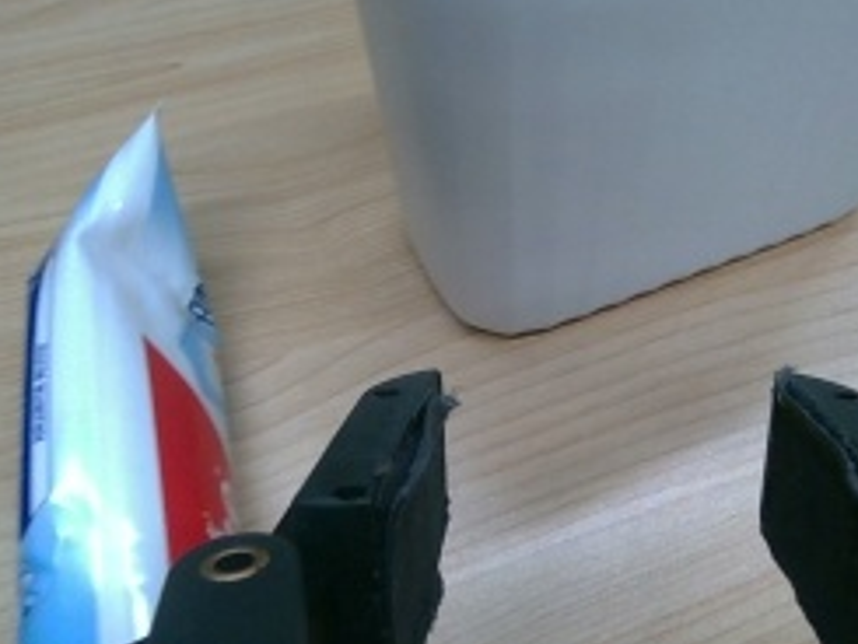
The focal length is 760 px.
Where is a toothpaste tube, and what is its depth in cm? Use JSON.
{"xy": [124, 495], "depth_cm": 13.9}
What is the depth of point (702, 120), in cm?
17.0
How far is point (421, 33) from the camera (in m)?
0.139
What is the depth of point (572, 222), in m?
0.177
